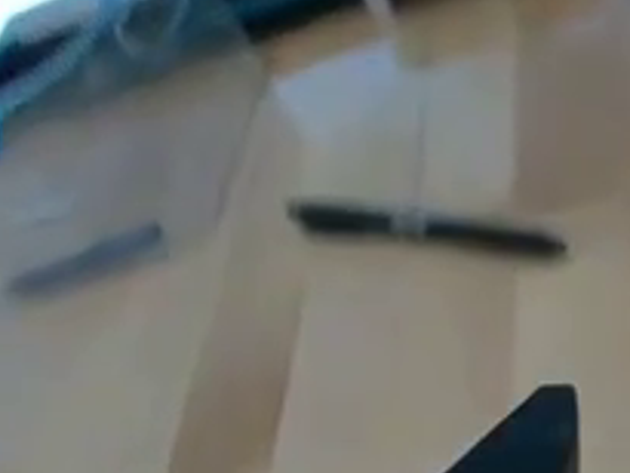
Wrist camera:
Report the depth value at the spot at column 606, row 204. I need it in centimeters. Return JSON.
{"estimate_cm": 36.3}

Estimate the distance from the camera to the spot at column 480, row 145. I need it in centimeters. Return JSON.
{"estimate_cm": 42.7}

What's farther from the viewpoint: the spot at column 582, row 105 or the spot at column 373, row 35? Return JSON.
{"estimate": "spot at column 373, row 35"}

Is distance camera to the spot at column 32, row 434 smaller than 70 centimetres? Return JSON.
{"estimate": true}

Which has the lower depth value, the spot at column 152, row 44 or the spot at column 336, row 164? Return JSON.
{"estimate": "spot at column 336, row 164"}

